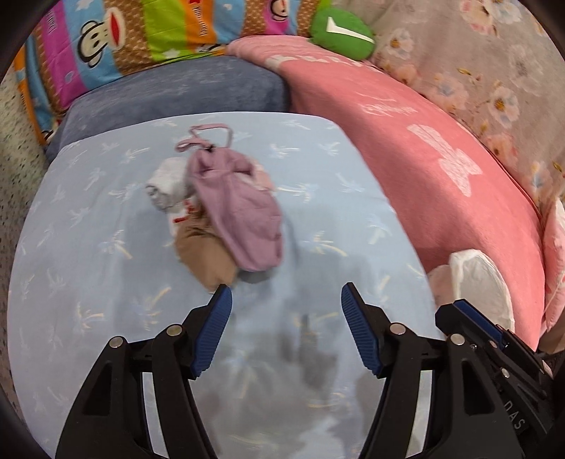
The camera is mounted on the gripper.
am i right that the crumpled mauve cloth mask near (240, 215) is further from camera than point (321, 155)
No

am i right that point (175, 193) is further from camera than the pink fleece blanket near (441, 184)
No

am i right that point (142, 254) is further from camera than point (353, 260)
No

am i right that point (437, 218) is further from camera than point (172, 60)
No

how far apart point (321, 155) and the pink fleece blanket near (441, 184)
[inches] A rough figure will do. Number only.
10

